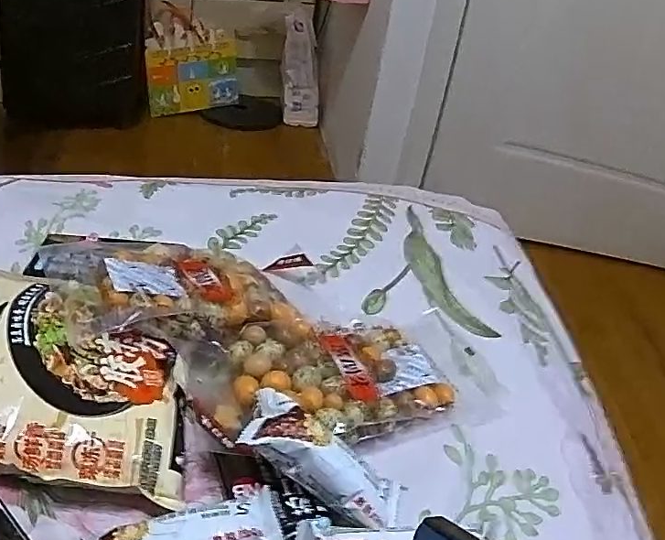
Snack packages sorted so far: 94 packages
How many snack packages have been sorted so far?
94 packages
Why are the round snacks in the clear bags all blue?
They aren't blue; they're orange, brown and speckled green.
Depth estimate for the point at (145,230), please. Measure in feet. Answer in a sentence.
That's 1.8 feet.
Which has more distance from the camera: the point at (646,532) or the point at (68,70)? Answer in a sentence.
That's the point at (68,70).
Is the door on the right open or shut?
It looks shut.
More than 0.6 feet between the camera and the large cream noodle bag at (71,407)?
yes
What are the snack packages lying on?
They are on a table covered with a white cloth printed with green leaves.
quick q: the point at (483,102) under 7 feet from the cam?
yes
